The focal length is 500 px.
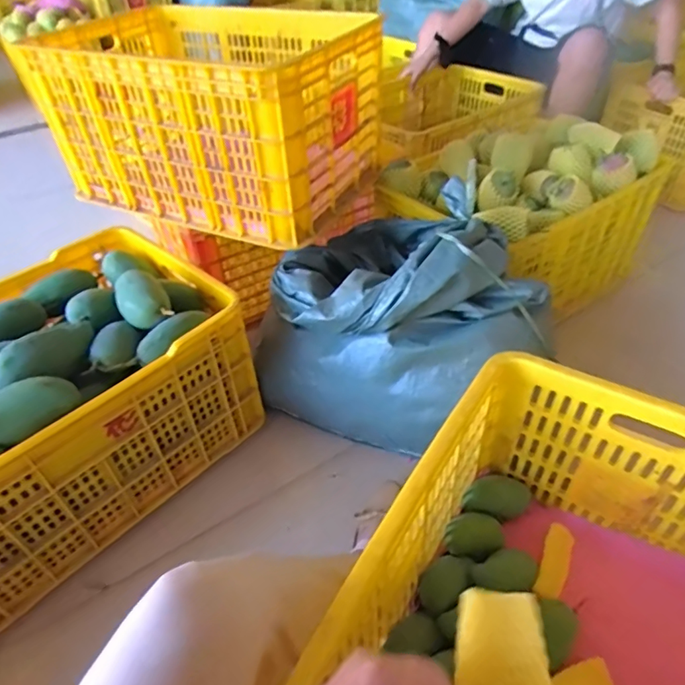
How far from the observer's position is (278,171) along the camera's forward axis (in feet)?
2.751

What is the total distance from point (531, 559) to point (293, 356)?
1.698ft

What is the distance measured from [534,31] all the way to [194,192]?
4.961ft

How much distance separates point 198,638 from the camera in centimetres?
39.6

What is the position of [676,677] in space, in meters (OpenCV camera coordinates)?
(0.434, 0.436, 0.649)

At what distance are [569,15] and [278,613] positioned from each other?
2008mm

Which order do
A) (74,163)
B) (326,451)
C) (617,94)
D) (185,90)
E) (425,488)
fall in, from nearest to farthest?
1. (425,488)
2. (185,90)
3. (326,451)
4. (74,163)
5. (617,94)

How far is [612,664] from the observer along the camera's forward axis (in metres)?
0.674

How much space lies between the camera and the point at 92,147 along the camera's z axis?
100.8 centimetres

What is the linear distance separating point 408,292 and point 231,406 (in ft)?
1.306

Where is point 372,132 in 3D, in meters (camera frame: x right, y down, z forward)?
(0.065, -0.452, 1.088)

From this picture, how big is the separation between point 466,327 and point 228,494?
20.56 inches

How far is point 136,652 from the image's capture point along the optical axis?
38.3 centimetres

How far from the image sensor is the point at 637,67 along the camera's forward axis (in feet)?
5.355

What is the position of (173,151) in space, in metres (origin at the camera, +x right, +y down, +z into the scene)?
(-0.306, -0.346, 0.916)

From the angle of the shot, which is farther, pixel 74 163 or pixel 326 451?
pixel 74 163

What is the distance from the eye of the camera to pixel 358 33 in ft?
2.935

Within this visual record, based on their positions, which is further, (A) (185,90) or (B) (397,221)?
(B) (397,221)

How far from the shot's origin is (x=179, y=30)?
124.0cm

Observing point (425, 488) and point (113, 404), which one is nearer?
point (425, 488)

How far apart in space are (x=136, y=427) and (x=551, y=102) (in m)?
1.584

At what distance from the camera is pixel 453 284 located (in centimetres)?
74.2

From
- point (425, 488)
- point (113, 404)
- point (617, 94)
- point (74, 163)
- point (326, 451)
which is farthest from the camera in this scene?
point (617, 94)
